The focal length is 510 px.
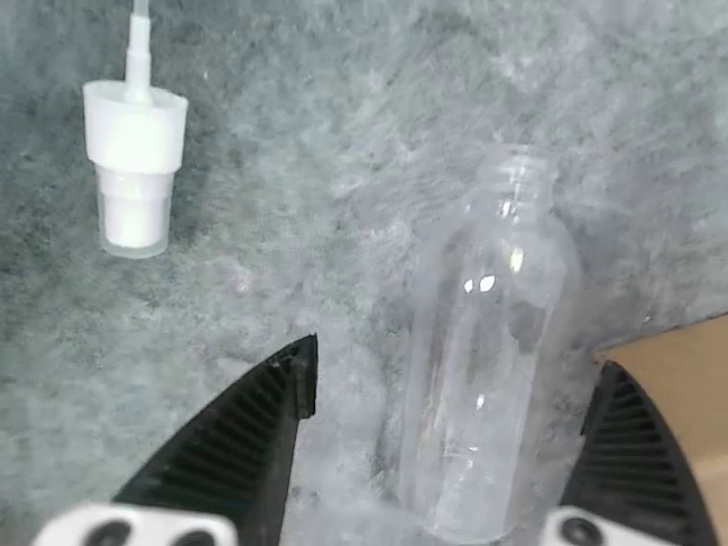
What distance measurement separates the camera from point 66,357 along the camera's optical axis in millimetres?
167

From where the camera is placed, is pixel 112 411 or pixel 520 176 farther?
pixel 112 411

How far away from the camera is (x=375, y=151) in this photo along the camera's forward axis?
0.460ft

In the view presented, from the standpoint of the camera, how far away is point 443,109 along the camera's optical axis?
136 mm

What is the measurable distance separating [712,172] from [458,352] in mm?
89

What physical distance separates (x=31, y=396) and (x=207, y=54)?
12.9 cm

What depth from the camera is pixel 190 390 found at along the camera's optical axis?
17.2cm

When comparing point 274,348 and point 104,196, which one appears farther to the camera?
point 274,348

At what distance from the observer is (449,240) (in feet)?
0.50

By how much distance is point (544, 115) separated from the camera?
0.14 metres

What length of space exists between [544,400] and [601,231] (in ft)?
0.20

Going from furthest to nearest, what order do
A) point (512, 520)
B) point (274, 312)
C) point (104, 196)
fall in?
point (512, 520), point (274, 312), point (104, 196)

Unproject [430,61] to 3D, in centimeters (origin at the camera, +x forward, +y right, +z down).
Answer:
(13.1, 1.4, -5.4)

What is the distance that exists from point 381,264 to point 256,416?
2.58 inches

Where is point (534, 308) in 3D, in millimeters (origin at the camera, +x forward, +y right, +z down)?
(161, 50, 11)

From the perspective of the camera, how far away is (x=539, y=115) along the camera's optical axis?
0.14 m

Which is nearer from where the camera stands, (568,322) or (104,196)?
(104,196)

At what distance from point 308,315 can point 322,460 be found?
0.195 feet

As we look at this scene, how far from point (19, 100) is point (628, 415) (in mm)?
163

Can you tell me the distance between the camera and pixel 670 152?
14.2 cm

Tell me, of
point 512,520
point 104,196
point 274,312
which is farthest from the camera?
point 512,520

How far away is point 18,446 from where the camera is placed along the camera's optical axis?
0.18 metres

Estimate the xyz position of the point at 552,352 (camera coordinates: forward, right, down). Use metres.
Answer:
(0.168, 0.058, 0.025)
